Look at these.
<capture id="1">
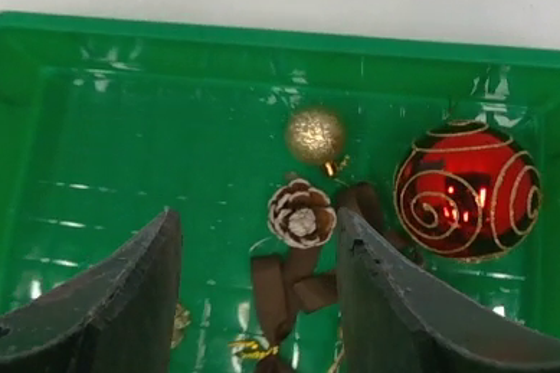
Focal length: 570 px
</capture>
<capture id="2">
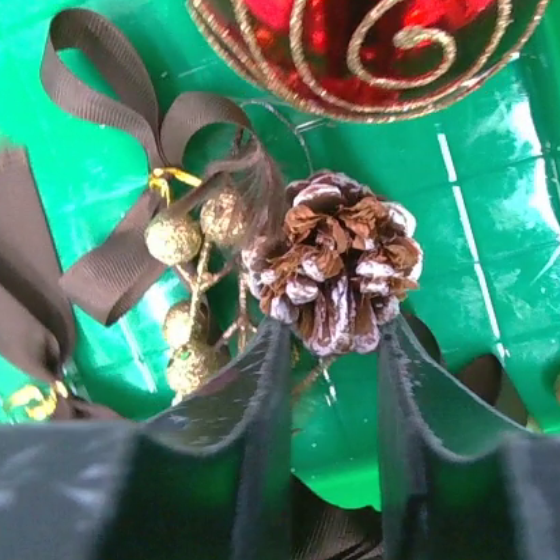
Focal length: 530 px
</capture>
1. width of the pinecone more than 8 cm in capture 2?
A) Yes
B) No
B) No
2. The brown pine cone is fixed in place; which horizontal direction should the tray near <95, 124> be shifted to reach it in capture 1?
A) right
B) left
A) right
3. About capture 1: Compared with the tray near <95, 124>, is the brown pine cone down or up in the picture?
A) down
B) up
A) down
